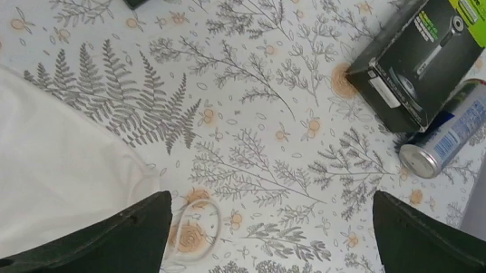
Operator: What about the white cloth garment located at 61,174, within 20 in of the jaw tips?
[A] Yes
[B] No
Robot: [A] Yes
